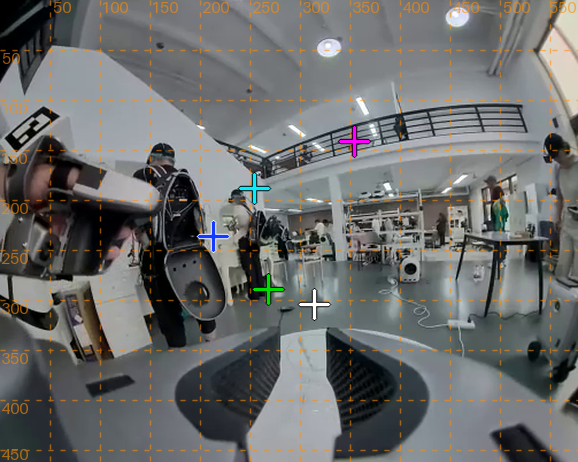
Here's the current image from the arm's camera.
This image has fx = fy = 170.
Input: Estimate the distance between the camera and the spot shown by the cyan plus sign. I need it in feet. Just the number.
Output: 11.8
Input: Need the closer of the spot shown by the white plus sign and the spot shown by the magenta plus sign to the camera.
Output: spot shown by the white plus sign
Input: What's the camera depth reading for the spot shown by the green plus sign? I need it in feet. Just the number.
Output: 9.9
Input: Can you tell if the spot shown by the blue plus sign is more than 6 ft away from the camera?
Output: yes
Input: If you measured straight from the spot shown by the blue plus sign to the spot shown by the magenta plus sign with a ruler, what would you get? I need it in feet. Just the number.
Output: 15.8
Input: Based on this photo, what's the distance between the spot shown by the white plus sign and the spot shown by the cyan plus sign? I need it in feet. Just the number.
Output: 8.6
